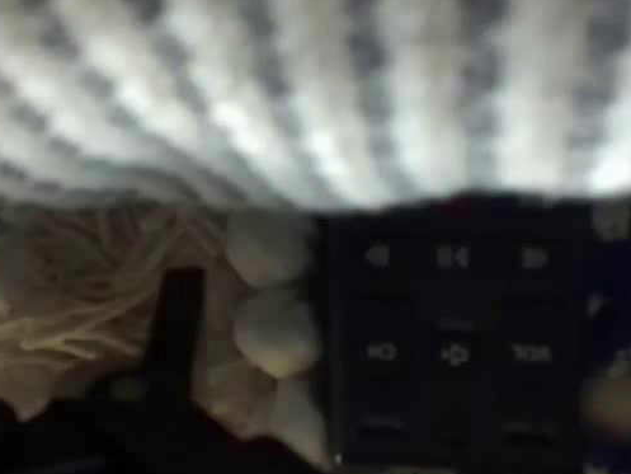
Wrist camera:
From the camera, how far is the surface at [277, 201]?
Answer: Roughly 91 mm from the viewpoint.
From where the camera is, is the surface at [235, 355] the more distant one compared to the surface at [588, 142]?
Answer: Yes.
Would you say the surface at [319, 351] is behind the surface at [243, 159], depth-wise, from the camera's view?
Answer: Yes.
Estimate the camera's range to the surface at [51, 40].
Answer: It's about 63 mm away.
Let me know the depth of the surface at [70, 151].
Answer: Close to 79 mm.
